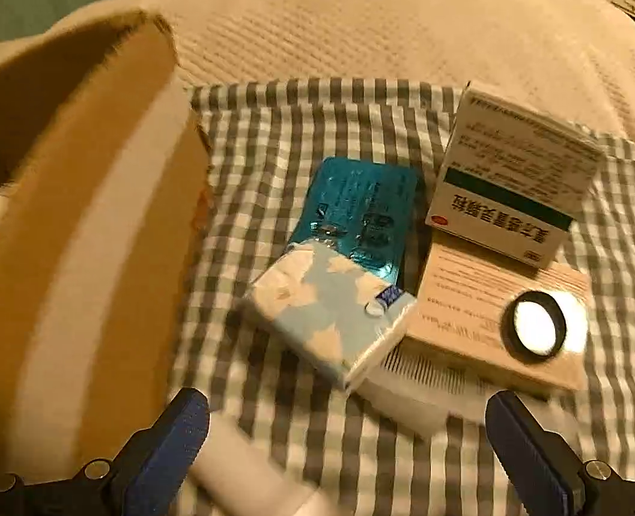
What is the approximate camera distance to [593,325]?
0.18 m

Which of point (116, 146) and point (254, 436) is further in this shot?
point (254, 436)

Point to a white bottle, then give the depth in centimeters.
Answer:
(271, 504), 12.8 centimeters

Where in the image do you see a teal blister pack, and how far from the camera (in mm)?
(361, 211), 231 mm

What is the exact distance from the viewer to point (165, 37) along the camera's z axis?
0.15m

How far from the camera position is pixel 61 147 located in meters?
0.09

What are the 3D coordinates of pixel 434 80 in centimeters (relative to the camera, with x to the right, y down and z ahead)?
(9.9, -15.9, 28.8)

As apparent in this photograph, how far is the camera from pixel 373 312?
0.513 feet

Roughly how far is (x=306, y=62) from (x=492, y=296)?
25.8 cm

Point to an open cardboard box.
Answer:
[60,241]

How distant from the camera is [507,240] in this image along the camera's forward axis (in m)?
0.17

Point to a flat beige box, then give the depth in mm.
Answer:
(480, 312), 170 mm

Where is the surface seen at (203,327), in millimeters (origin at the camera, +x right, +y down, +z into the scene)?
(-66, 39, 203)

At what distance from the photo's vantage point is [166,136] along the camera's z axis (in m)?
0.17

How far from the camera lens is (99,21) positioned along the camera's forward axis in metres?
0.14

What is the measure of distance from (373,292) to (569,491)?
0.388ft

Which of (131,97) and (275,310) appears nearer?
(131,97)

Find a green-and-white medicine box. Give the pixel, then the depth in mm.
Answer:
(510, 181), 156 mm

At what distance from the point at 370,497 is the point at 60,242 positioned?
0.17 meters

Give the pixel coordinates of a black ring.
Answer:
[534,324]

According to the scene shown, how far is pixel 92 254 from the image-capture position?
113mm

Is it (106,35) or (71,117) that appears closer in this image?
(71,117)

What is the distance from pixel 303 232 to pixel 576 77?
340 millimetres
